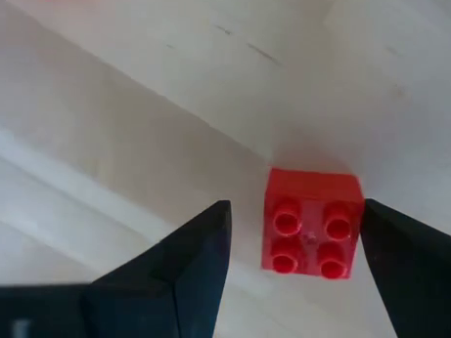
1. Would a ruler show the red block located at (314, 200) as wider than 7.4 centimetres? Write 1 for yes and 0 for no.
0
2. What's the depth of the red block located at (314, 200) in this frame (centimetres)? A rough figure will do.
Approx. 10 centimetres.
